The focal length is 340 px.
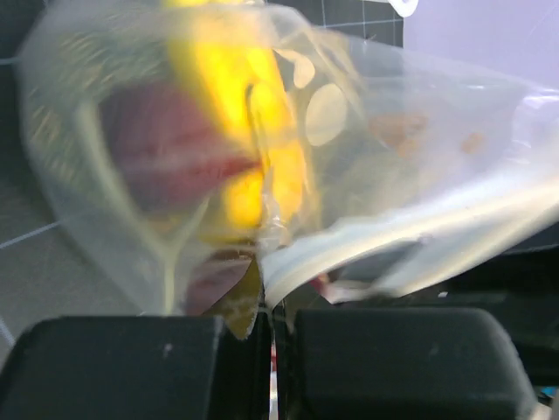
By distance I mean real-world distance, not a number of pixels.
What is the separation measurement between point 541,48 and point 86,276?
2.274ft

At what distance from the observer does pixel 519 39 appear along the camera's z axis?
545 mm

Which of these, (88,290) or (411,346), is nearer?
(411,346)

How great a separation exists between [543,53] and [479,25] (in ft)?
0.356

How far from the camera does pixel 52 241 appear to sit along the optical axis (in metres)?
0.247

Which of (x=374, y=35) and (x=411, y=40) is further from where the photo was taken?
(x=411, y=40)

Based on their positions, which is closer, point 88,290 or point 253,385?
point 253,385

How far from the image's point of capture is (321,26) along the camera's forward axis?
43.4 centimetres

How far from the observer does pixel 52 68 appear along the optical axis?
22.3cm

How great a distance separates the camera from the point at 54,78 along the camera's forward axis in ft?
0.736

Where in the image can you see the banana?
(236, 114)

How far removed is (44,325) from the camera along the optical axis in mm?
33

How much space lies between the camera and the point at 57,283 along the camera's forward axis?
0.254 metres

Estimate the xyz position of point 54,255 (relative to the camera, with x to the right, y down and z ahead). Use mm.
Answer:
(-166, 32, 250)

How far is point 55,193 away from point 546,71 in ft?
2.257

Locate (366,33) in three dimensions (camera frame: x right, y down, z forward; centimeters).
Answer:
(13.0, -26.9, 51.4)

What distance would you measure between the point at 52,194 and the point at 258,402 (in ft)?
0.780

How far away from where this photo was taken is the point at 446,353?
3.1 cm
